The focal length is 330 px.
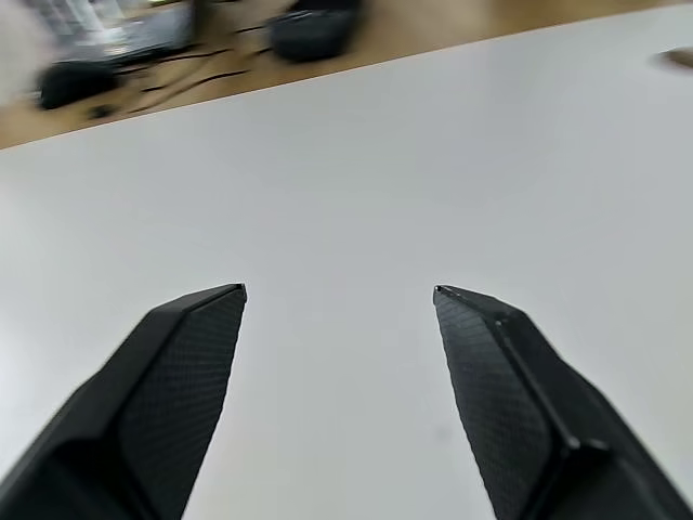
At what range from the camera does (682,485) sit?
89 mm

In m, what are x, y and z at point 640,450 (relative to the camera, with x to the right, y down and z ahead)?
(0.048, 0.028, 0.053)

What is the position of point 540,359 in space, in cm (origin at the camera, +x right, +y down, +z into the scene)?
(3.5, 1.5, 6.0)

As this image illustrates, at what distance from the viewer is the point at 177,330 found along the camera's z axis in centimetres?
6.4

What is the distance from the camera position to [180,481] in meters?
0.064

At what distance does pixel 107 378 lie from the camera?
0.184ft

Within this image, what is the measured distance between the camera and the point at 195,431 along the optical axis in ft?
0.227

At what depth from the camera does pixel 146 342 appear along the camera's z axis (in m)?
0.062

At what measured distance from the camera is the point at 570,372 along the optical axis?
0.195ft

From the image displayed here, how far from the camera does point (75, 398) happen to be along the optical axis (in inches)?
2.15

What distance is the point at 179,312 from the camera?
69 millimetres
